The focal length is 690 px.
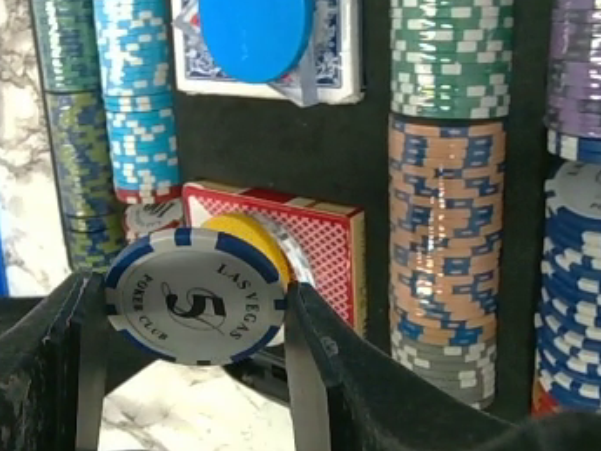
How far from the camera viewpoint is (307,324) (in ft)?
0.38

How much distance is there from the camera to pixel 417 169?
0.23 metres

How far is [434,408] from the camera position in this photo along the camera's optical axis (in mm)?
80

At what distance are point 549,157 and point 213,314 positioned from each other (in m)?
0.13

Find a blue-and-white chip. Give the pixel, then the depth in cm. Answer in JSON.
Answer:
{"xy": [195, 291], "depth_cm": 14.4}

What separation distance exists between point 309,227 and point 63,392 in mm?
183

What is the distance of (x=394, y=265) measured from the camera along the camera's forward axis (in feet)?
0.81

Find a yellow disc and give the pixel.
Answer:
(272, 248)

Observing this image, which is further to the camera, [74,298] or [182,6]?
[182,6]

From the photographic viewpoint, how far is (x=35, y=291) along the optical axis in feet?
1.82

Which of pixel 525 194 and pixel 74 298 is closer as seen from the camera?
pixel 74 298

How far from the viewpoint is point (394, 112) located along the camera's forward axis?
0.23m

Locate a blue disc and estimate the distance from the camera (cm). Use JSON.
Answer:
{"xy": [255, 21], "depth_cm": 24.0}

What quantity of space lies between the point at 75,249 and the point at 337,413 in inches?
12.58

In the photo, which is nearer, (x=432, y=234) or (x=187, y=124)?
(x=432, y=234)

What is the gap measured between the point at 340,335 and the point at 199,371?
357 mm

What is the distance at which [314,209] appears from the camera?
269 millimetres

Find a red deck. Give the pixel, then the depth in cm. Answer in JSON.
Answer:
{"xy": [338, 248], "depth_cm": 26.6}

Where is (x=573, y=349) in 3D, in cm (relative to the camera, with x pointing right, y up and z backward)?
(8.4, -3.8, -22.0)

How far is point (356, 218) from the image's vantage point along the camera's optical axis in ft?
0.86

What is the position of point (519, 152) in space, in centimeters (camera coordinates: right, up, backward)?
(6.8, 2.3, -22.2)
